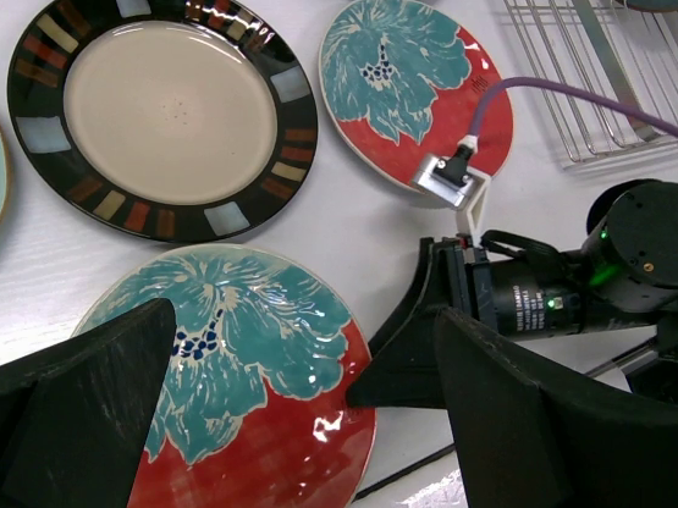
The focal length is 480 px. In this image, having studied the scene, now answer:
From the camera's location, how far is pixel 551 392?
0.263 feet

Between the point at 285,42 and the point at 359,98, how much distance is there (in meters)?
0.085

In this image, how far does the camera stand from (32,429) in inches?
2.98

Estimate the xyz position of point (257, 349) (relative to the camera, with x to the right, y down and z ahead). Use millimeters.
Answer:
(-59, 69, 344)

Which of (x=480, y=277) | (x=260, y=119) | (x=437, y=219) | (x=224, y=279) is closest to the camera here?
(x=480, y=277)

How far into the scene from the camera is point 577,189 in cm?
54.7

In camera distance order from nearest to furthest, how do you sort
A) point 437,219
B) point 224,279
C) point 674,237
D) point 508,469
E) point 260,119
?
1. point 508,469
2. point 674,237
3. point 224,279
4. point 260,119
5. point 437,219

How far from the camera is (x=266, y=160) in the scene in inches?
15.14

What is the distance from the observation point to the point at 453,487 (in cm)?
38.6

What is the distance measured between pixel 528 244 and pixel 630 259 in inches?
3.08

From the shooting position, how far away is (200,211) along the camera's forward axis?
0.347 meters

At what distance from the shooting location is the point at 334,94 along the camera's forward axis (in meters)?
0.423

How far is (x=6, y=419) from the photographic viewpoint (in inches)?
2.74

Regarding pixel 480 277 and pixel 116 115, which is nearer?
pixel 480 277

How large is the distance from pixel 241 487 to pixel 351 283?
0.570 feet

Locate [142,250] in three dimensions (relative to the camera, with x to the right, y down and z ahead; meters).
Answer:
(-0.141, -0.002, 0.337)

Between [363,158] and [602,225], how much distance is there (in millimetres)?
206

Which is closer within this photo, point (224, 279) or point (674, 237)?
point (674, 237)

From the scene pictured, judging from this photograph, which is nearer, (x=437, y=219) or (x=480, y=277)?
(x=480, y=277)

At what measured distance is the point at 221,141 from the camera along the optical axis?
1.235ft

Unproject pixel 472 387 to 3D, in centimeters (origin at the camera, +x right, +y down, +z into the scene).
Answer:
(3.1, 3.1, 11.3)

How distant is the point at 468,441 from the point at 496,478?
18mm

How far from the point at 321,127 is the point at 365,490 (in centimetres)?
30.1
